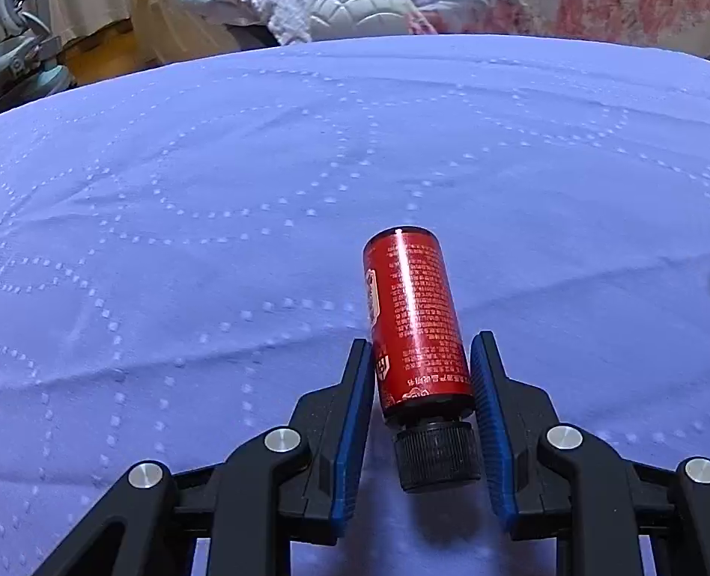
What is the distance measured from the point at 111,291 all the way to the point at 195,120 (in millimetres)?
120

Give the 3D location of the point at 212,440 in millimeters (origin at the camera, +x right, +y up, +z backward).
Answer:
(-46, -48, -134)

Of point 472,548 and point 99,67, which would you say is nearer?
point 472,548

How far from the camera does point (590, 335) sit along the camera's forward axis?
141 millimetres

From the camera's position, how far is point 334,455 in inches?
3.12

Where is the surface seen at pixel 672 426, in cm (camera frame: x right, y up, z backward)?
(9.8, -4.8, -11.6)

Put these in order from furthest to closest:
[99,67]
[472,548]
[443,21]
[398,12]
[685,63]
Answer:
1. [99,67]
2. [443,21]
3. [398,12]
4. [685,63]
5. [472,548]

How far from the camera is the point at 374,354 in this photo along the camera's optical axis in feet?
0.38

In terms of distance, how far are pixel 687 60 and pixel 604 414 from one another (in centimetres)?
30.7

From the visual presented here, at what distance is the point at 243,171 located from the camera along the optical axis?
0.686 ft

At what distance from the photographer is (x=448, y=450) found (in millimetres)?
103

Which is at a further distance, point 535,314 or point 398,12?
point 398,12

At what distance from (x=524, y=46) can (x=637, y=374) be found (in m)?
0.24

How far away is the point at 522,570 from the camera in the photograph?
0.10 metres

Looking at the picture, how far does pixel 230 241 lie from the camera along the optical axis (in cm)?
18.3

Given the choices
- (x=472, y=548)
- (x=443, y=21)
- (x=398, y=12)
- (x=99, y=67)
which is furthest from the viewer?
(x=99, y=67)

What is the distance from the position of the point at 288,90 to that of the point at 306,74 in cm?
2.0

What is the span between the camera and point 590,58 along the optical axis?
0.25 m

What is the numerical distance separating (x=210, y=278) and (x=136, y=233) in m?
0.05

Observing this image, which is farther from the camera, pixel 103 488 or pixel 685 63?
pixel 685 63

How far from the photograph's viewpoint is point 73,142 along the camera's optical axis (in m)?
0.25

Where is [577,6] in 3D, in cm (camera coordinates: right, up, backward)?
(31.5, 40.9, -51.8)

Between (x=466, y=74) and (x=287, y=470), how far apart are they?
24.2cm
